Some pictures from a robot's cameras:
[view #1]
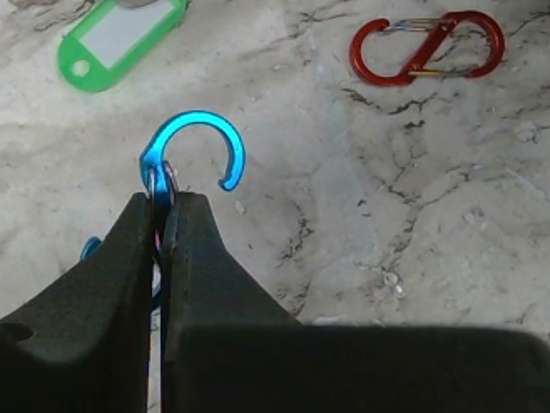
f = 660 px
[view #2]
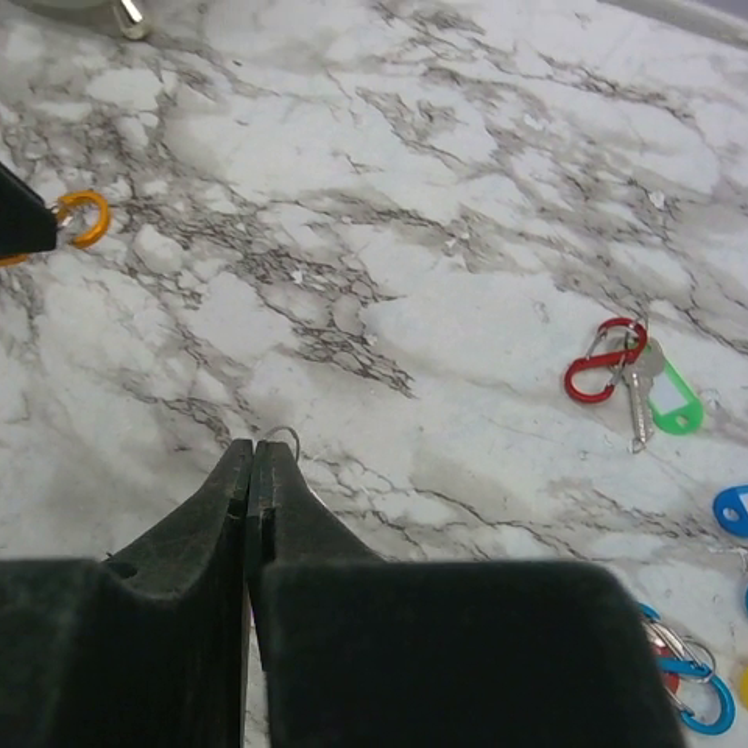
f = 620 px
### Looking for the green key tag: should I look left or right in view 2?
right

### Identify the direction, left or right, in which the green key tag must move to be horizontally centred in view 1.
right

